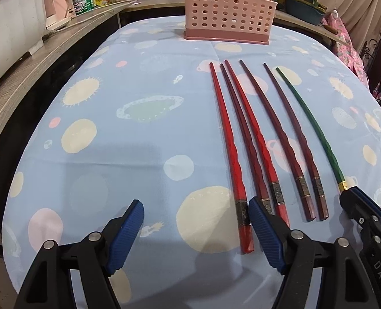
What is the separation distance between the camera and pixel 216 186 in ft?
0.440

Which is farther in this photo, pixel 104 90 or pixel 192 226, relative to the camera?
pixel 104 90

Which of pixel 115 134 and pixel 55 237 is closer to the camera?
pixel 55 237

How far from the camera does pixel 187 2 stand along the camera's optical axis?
0.757 feet

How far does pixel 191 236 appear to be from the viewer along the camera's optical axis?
0.372ft

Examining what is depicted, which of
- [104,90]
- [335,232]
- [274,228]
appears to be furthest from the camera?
[104,90]

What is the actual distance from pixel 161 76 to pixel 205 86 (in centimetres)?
6.3

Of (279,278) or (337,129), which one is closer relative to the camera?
(279,278)

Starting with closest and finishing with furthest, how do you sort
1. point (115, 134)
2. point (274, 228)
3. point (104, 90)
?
point (274, 228) → point (115, 134) → point (104, 90)

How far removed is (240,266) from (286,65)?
12.00 inches

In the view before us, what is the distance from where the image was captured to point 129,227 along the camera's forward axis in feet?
0.299

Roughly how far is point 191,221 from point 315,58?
438 mm

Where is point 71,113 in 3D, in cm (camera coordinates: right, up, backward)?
(-15.5, 5.3, -18.4)

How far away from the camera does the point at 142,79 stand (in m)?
0.214

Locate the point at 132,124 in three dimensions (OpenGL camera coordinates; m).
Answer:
(-0.058, 0.030, -0.170)

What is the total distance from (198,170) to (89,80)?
22.1 centimetres

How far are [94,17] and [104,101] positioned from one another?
325mm

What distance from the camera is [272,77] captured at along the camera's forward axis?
0.215 metres

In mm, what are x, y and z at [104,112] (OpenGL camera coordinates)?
(-99, 48, -180)

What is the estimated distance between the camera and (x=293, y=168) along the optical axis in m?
0.139

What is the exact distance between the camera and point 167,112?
177 millimetres

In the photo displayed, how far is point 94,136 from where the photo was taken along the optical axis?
0.533 feet

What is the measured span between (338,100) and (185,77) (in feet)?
0.822
